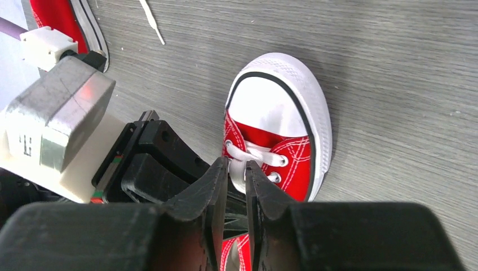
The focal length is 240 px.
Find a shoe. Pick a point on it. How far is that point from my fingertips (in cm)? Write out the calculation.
Where the fingertips would meet: at (235, 164), depth ≈ 14.9 cm
Shoe: at (278, 128), depth ≈ 17.4 cm
Forward = object depth - fingertip depth = 17.4 - 14.9 = 2.5 cm
Right of the fingertips ≈ 3.0 cm
Down from the fingertips ≈ -2.2 cm
Distance = √(forward² + right² + down²) = √(2.5² + 3.0² + (-2.2)²) = 4.5 cm
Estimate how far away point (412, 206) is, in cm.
3.4
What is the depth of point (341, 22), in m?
0.168
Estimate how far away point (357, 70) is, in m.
0.172
